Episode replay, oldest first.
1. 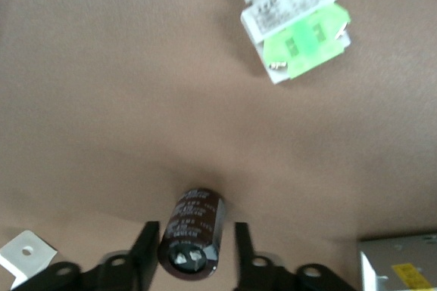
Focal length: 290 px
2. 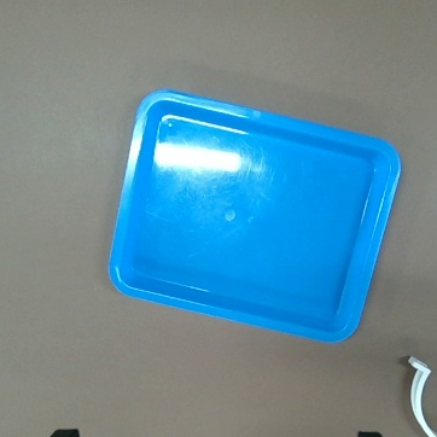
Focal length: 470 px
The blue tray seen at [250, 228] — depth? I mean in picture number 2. 24.3 inches
